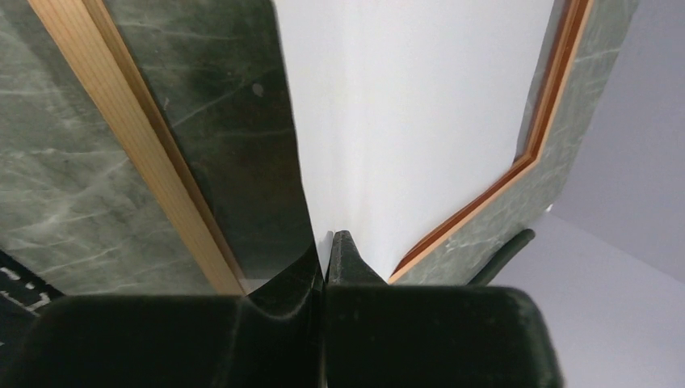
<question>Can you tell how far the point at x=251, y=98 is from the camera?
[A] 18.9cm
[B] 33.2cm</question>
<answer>[A] 18.9cm</answer>
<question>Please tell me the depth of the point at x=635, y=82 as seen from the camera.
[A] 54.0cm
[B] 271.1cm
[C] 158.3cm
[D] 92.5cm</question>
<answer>[A] 54.0cm</answer>
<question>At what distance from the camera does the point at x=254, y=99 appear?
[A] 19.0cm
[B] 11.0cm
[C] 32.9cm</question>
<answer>[A] 19.0cm</answer>
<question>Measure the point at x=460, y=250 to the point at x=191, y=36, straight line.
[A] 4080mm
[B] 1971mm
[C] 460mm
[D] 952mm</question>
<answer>[C] 460mm</answer>
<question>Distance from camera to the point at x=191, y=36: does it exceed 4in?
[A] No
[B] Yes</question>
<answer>[B] Yes</answer>
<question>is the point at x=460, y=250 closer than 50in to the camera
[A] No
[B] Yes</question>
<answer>[B] Yes</answer>
